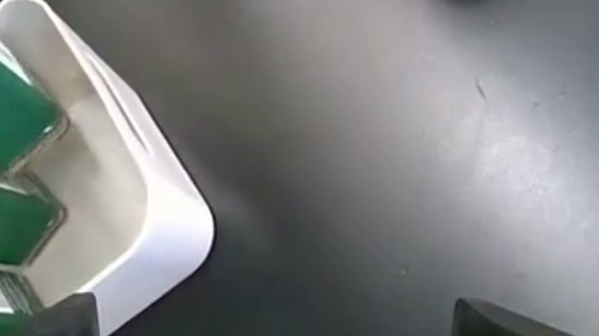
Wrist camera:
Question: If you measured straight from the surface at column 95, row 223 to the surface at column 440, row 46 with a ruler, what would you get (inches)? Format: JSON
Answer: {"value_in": 7.8}

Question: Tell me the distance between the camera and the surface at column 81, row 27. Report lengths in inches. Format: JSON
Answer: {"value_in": 13.5}

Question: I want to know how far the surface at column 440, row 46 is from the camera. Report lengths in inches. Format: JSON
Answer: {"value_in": 11.1}

